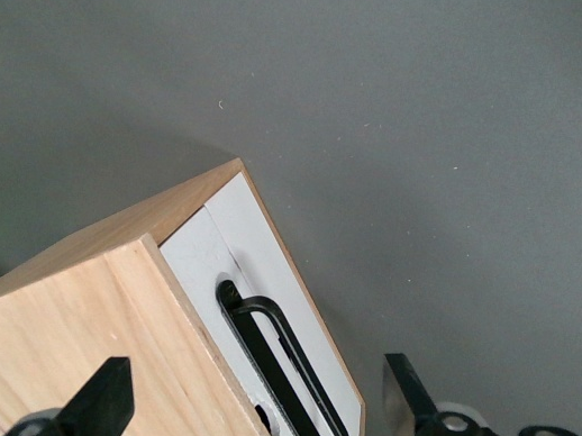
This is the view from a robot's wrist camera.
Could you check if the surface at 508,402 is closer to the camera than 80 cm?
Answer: yes
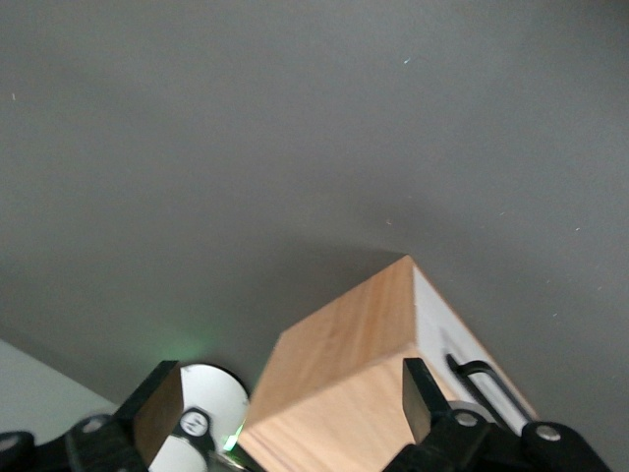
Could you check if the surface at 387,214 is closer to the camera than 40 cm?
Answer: no
